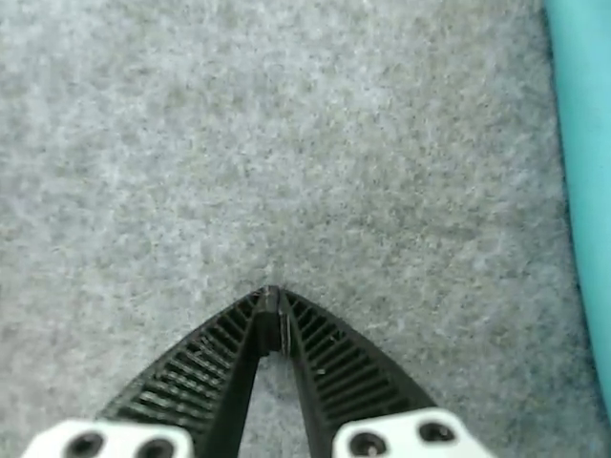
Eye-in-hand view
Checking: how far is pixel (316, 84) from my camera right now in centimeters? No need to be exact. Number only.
12
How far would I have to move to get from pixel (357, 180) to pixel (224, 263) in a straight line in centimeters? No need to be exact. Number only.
4
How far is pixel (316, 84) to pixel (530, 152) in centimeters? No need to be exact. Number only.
6
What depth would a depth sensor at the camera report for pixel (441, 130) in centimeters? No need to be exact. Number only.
12
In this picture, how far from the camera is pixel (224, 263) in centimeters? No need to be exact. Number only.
12
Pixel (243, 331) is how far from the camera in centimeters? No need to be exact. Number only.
10
